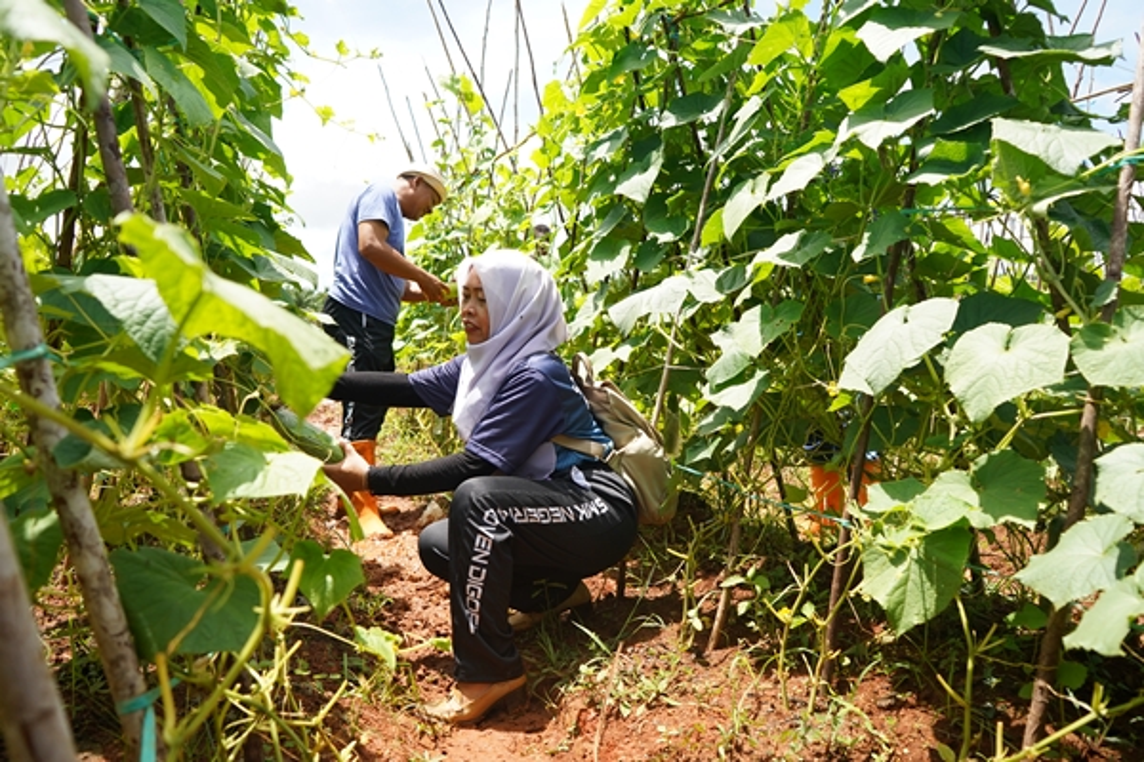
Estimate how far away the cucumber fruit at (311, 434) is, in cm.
164.4
